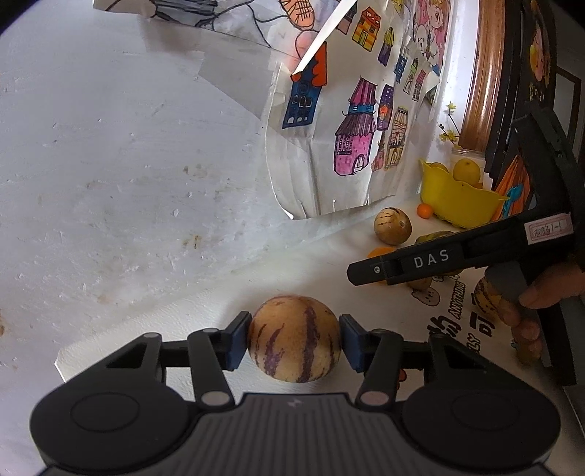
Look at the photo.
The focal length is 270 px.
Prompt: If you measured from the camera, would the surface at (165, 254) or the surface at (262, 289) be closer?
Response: surface at (165, 254)

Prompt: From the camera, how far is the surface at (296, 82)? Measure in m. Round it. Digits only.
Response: 0.18

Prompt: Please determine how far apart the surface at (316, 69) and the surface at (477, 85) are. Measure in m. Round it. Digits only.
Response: 0.59

